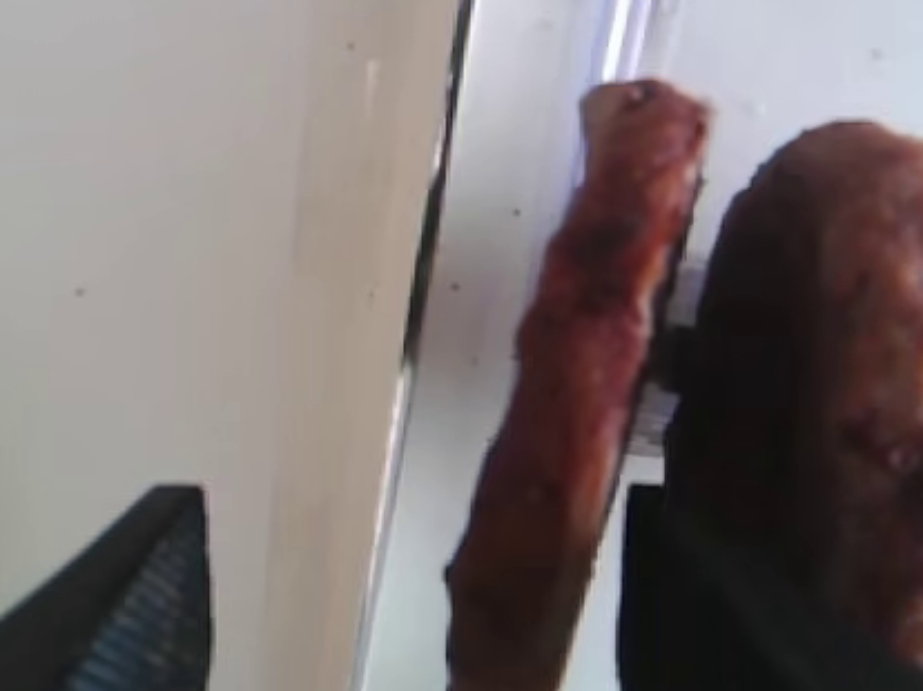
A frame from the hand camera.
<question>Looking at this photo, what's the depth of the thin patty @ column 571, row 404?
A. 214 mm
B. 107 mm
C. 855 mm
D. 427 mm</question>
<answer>B</answer>
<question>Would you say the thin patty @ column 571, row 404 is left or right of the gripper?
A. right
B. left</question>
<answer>A</answer>
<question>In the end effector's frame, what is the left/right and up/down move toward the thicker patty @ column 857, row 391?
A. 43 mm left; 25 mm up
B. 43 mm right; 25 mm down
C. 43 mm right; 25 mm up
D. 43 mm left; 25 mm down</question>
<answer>C</answer>
